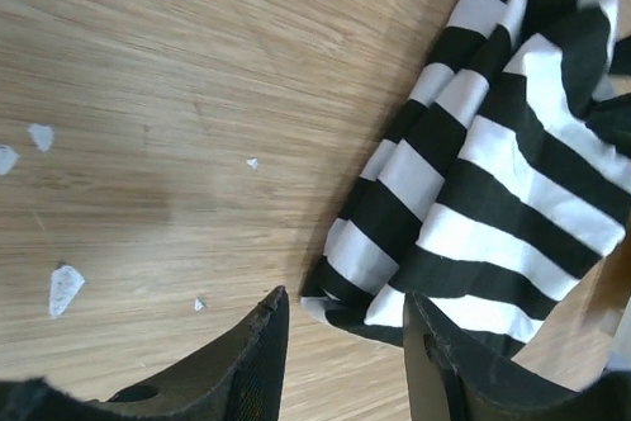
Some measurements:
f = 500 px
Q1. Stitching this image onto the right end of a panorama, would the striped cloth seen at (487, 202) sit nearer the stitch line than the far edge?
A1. No

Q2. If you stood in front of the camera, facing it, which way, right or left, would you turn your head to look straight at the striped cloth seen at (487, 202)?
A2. Left

